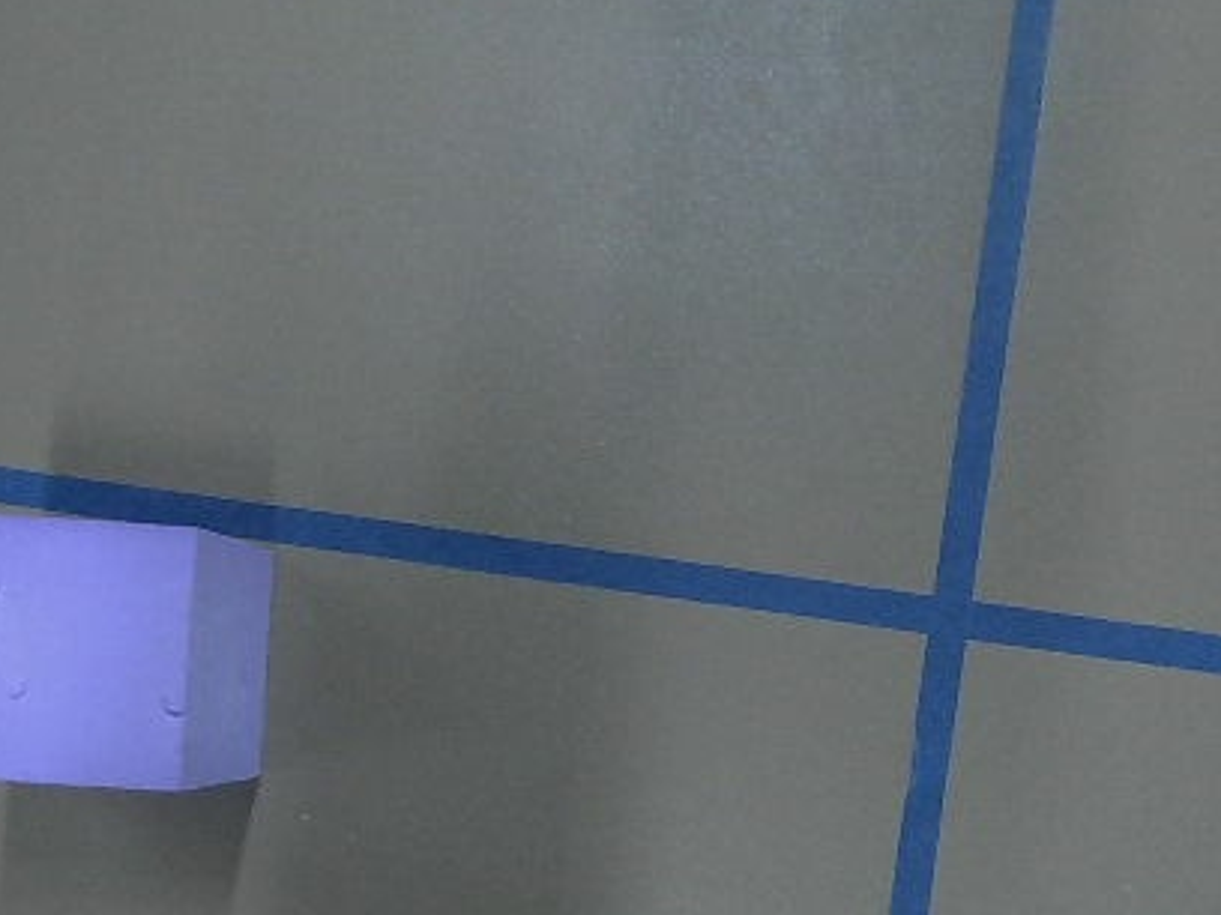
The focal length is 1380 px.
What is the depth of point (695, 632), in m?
0.368
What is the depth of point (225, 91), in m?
0.378
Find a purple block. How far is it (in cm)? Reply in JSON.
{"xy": [97, 647], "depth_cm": 31.4}
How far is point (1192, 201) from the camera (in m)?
0.367
